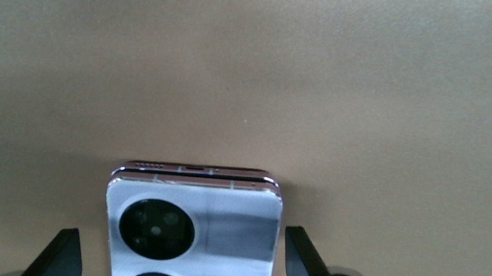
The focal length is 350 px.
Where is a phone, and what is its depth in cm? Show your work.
Position in the image: (192, 228)
Edges: (109, 241), (277, 241)
Span in pixels = 277 - 109 = 168 px
Actual span ≈ 7.1 cm
Distance = focal length · actual span / span in pixels = 350 · 7.1 / 168 = 14.8 cm
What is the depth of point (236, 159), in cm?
15.0
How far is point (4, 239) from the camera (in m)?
0.176
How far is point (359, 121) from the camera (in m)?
0.140
